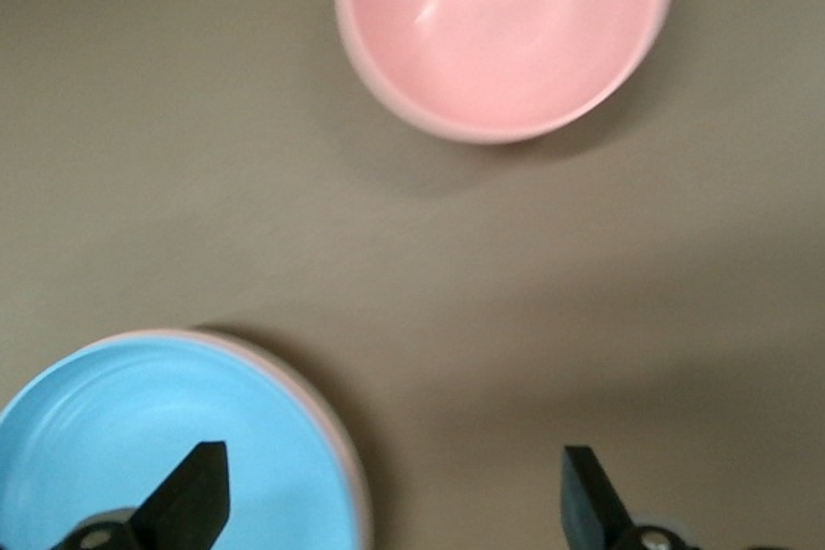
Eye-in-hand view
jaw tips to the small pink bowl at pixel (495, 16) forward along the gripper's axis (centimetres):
13.3
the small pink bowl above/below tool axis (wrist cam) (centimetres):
up 16.1
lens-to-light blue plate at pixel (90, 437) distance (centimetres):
31.3
